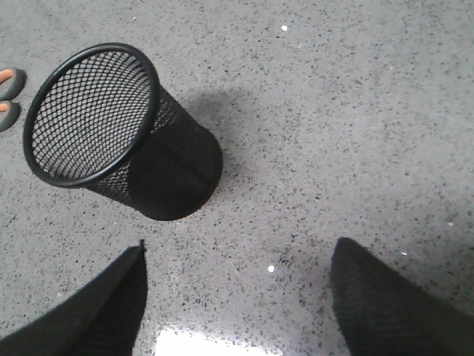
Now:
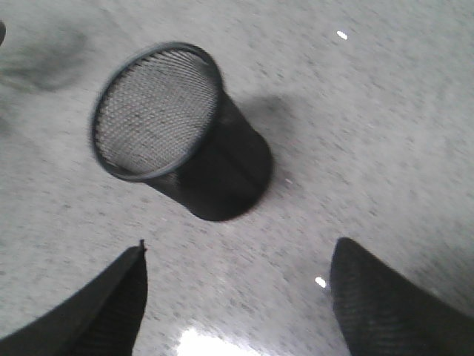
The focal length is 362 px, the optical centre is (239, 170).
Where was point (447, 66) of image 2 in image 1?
[382, 52]
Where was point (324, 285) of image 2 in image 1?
[274, 272]
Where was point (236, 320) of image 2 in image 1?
[191, 317]
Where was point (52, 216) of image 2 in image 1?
[0, 228]
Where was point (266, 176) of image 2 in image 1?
[215, 171]
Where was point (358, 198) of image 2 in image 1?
[304, 185]
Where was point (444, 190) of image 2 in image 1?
[383, 171]
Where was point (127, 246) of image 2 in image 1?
[78, 253]
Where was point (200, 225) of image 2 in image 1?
[151, 226]
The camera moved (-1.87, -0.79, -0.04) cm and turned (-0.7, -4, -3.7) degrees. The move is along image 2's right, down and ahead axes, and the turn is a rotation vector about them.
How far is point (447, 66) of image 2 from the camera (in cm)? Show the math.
Same point in image 1: (382, 52)
Lens distortion: small
Without the rotation = (382, 52) rotated by (0.7, 4, 3.7) degrees = (421, 54)
Shift in x = 421 - 447 = -26 px
Pixels from centre = 421 - 239 = 182 px
Depth = (focal length × move right - pixels from centre × move ahead) / shift = (362 × (-1.87) - 182 × (-0.04)) / (-26) = (-676.94 - (-7.28)) / (-26) = -669.66 / (-26) = 25.8 cm
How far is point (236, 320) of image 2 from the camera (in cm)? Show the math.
Same point in image 1: (191, 317)
Lens distortion: small
Without the rotation = (191, 317) rotated by (0.7, 4, 3.7) degrees = (208, 308)
Shift in x = 208 - 236 = -28 px
Pixels from centre = 208 - 239 = -31 px
Depth = (focal length × move right - pixels from centre × move ahead) / shift = (362 × (-1.87) - (-31) × (-0.04)) / (-28) = (-676.94 - 1.24) / (-28) = -678.18 / (-28) = 24.2 cm
